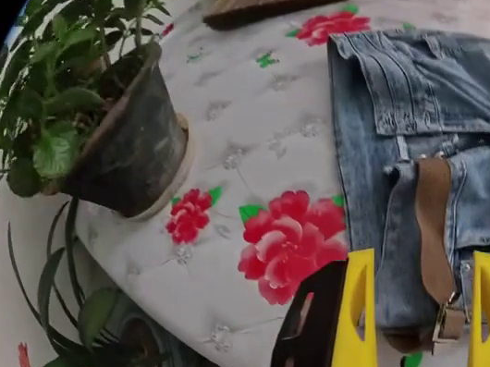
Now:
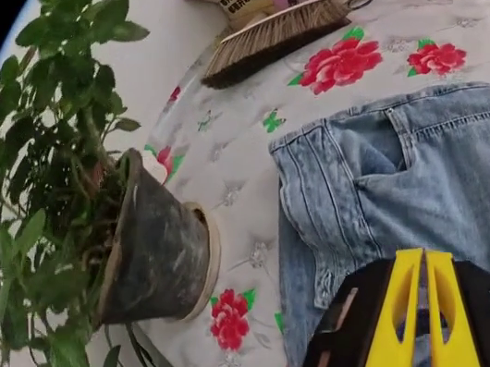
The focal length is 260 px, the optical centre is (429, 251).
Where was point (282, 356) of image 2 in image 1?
[241, 243]
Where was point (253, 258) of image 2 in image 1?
[227, 161]
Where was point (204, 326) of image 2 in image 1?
[159, 225]
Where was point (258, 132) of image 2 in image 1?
[250, 67]
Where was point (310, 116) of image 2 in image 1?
[302, 60]
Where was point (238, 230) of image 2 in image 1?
[217, 139]
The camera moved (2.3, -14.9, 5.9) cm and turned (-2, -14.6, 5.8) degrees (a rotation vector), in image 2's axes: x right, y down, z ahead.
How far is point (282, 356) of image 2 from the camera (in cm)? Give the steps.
Same point in image 1: (241, 243)
Lens distortion: too large to triangulate
Estimated depth ≈ 32.2 cm
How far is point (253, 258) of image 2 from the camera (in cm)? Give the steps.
Same point in image 1: (227, 161)
Lens distortion: too large to triangulate
Estimated depth ≈ 36.8 cm
